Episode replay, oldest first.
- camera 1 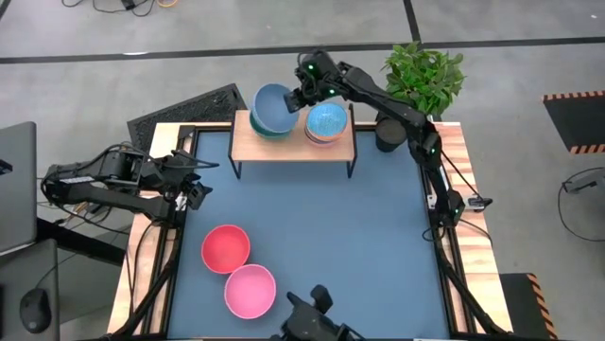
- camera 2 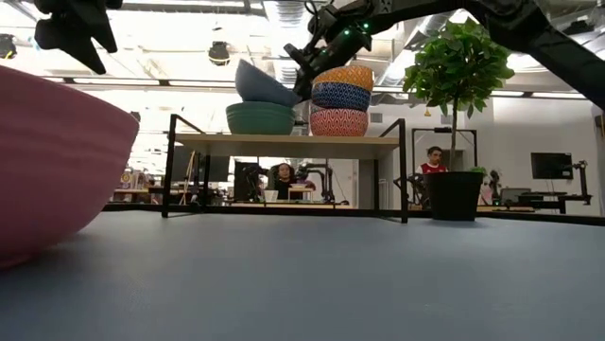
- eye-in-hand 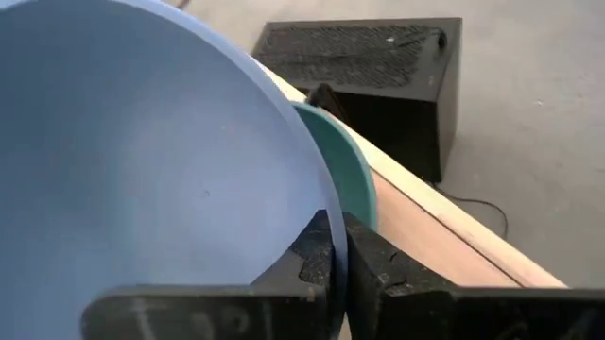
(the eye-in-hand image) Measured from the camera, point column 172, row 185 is 5.2 inches away.
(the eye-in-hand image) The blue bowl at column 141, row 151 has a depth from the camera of 5.0 inches.
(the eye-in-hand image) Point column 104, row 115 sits 4.8 inches from the camera.
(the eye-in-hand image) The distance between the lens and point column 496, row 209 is 41.1 inches.
